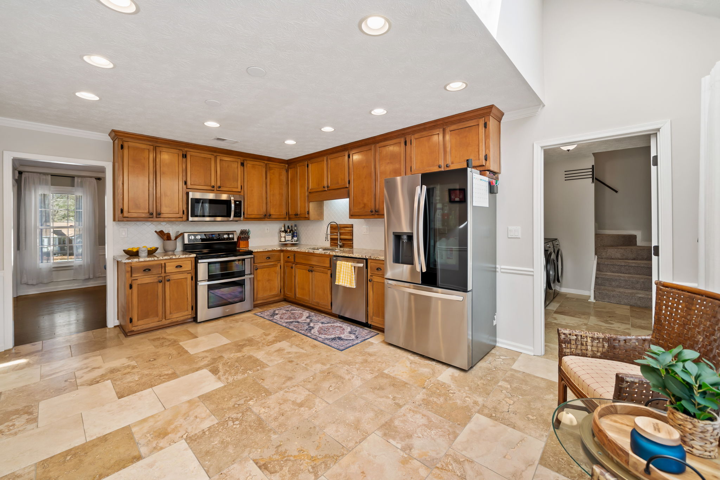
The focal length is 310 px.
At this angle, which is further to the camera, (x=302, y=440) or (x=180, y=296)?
(x=180, y=296)

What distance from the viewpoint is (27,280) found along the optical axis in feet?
18.4

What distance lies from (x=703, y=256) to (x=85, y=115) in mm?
5372

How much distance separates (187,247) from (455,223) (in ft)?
12.4

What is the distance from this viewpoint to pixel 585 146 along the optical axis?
15.0ft

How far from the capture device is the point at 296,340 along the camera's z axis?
11.1 feet

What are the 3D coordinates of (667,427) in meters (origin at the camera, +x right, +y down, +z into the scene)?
(0.89, 0.55, 0.89)

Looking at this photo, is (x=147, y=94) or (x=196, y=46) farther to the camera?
(x=147, y=94)

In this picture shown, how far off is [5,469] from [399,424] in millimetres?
2177

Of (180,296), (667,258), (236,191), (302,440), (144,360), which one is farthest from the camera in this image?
(236,191)

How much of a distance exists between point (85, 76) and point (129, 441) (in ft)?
8.33

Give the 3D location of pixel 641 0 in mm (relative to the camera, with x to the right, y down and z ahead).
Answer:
(2195, -1867, 2379)

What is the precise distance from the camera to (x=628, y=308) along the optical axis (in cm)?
449

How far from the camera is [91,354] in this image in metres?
3.04

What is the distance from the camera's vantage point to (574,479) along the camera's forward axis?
1.54 m

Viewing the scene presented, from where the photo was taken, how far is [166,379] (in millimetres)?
2545

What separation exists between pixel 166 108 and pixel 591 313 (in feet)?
18.7

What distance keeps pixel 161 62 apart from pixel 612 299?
249 inches

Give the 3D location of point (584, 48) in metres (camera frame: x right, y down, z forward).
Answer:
(1.97, -1.67, 2.67)

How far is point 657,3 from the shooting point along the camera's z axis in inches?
90.4

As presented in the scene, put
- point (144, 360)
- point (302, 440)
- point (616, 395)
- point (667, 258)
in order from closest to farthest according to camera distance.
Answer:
point (616, 395) < point (302, 440) < point (667, 258) < point (144, 360)

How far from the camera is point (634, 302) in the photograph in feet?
15.1
